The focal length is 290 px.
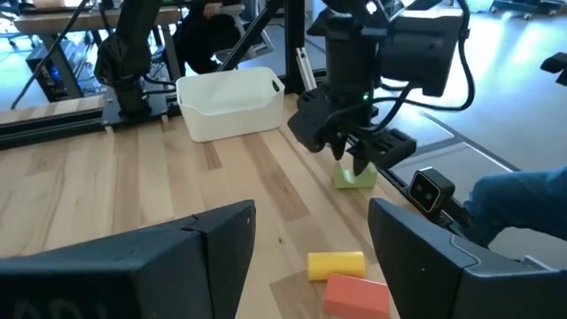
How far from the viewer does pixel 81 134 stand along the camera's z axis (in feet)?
1.88

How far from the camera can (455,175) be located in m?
1.84

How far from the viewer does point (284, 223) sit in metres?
0.39

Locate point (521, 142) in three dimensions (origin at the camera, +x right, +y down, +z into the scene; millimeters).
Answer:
(1752, -152, 2116)

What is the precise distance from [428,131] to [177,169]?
222.5 cm

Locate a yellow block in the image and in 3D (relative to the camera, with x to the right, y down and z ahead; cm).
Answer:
(337, 262), at (5.5, 10.9, 31.1)

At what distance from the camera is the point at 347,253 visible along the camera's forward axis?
0.32 m

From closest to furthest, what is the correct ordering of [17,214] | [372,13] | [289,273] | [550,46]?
[372,13] < [289,273] < [17,214] < [550,46]

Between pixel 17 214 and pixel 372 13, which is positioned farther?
pixel 17 214

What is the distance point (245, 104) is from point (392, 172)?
0.35m

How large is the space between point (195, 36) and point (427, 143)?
6.108 feet

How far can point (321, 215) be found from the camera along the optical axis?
400 millimetres

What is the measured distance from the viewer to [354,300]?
274mm

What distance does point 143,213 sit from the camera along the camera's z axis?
40.5 cm

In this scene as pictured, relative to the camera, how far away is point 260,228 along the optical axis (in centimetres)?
38.3

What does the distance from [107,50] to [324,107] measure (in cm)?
41.9

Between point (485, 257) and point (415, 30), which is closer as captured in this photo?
point (485, 257)

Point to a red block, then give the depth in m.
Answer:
(356,292), 0.279 m

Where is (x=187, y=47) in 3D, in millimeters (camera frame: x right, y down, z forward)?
(-716, -834, 2066)
